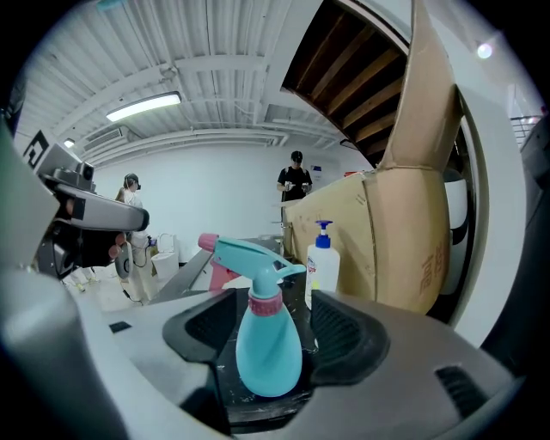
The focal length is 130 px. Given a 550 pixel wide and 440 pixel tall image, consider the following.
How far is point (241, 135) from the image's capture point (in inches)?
80.80

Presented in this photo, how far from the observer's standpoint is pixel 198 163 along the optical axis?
2.155 metres

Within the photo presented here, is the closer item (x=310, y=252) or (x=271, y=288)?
(x=271, y=288)

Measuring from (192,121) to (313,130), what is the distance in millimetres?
2253

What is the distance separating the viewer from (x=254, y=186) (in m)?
2.514

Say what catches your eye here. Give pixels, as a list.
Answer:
- spray bottle (268, 344)

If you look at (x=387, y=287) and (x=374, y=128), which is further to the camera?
(x=374, y=128)

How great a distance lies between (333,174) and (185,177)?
11.102 ft

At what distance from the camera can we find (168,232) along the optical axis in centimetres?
205.2

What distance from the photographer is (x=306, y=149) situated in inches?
111.14

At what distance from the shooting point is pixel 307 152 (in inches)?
111.82

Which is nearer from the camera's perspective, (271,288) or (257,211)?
(271,288)

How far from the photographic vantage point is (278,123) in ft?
6.470

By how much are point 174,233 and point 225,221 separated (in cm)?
103.8

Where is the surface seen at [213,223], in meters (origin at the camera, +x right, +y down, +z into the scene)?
(-1.166, 0.033, 2.314)

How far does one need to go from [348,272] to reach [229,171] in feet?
8.494

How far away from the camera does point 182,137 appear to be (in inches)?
68.67

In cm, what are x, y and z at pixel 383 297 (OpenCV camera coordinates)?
(18.2, 12.7, 16.1)
